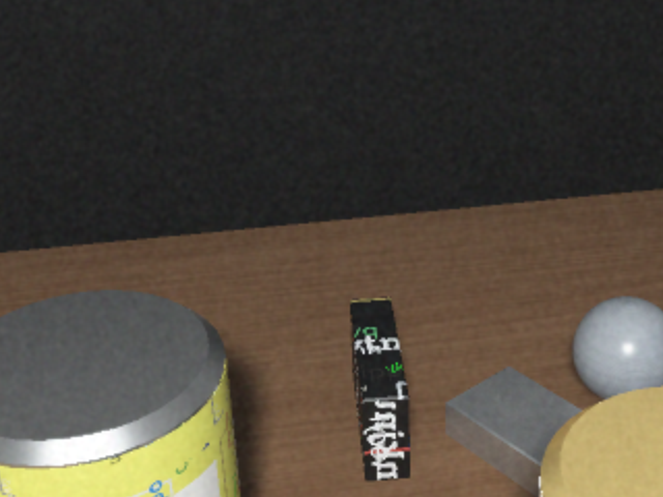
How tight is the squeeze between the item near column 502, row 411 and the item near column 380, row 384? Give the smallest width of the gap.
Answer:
approx. 16 millimeters
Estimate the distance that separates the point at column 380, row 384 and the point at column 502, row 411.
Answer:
approx. 51 millimeters
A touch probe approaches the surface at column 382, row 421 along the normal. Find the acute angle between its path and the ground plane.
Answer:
approx. 0°
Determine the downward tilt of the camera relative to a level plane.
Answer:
approx. 30°
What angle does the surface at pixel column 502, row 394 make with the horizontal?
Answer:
approx. 0°
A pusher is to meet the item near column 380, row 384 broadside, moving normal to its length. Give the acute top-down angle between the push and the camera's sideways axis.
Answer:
approx. 2°
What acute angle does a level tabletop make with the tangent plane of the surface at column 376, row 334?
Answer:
approx. 0°
